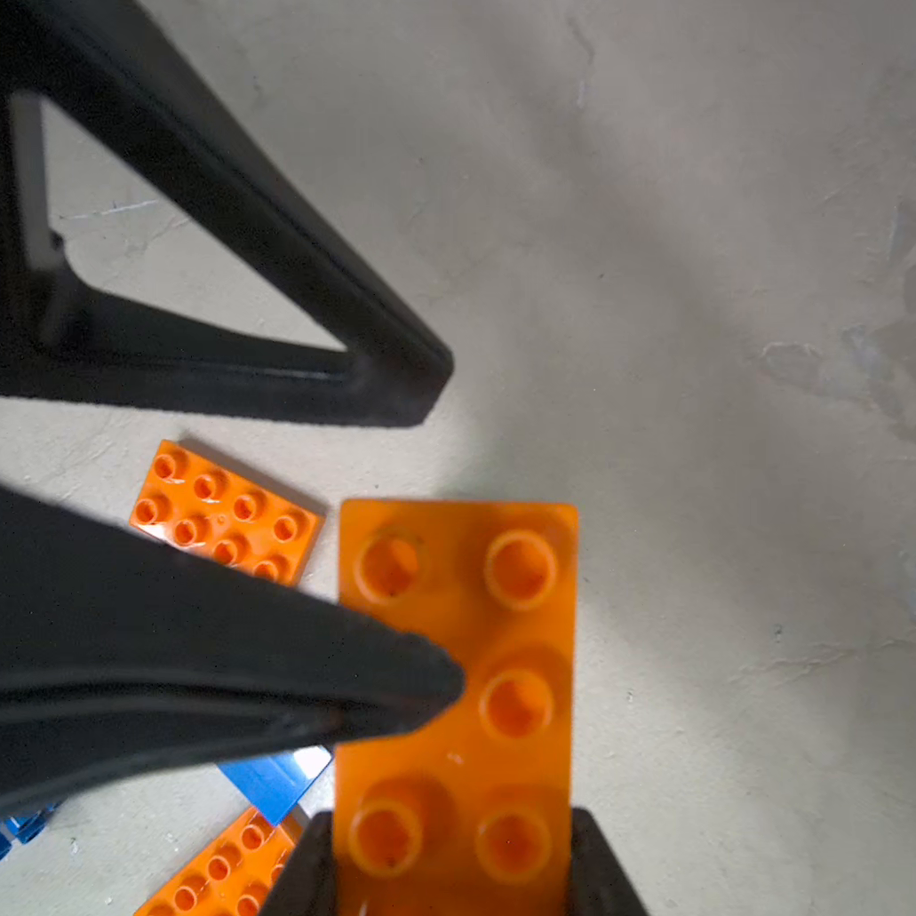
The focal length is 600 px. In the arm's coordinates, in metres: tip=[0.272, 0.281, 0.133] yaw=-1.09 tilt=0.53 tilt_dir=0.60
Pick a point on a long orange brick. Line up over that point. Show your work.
Long orange brick: at (458, 770)
Where the gripper would land: (451, 856)
Offset right in the picture ~ 0.002 m
Offset up in the picture ~ 0.017 m
Picture right, in the arm's axes = (cos(yaw), sin(yaw)) = (cos(-1.09), sin(-1.09)) = (0.462, -0.887)
Picture up, in the arm's axes = (-sin(yaw), cos(yaw)) = (0.887, 0.462)
Move = offset right * picture right + offset up * picture up = 0.002 * (0.462, -0.887) + 0.017 * (0.887, 0.462) = (0.016, 0.006) m
New position = tip + move = (0.272, 0.281) + (0.016, 0.006) = (0.288, 0.287) m
Length of the move = sqrt(0.016**2 + 0.006**2) = 0.017 m
Lined up already (within 0.02 m)? 0.017 < 0.02, so yes
